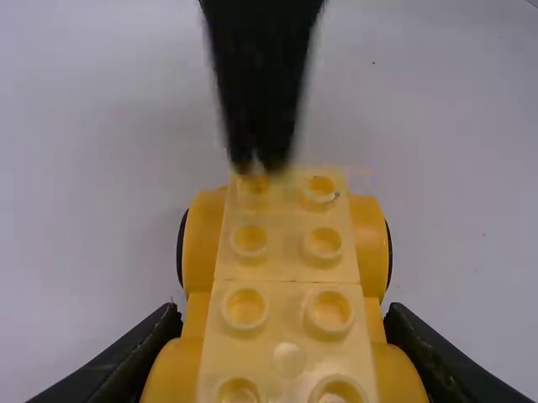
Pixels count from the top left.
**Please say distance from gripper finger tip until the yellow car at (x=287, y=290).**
3 cm.

